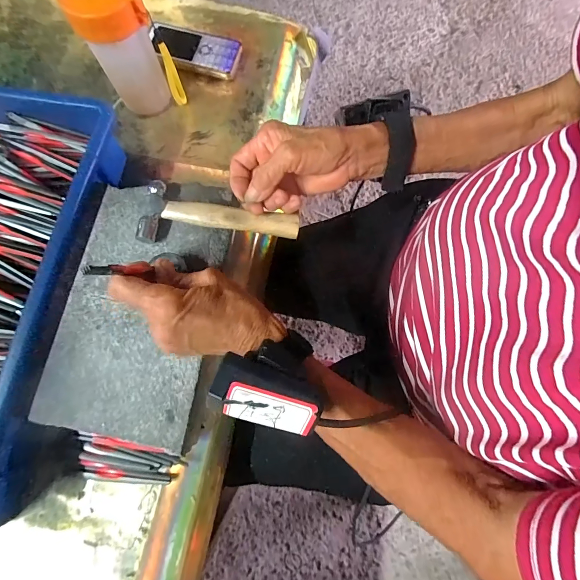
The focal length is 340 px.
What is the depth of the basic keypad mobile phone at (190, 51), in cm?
44.6
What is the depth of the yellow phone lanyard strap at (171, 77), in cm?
40.3
